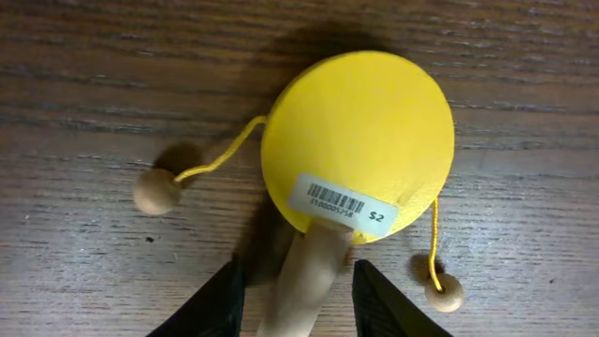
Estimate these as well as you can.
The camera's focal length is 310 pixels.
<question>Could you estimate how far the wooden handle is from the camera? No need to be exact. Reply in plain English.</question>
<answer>Roughly 8 centimeters from the viewpoint.</answer>
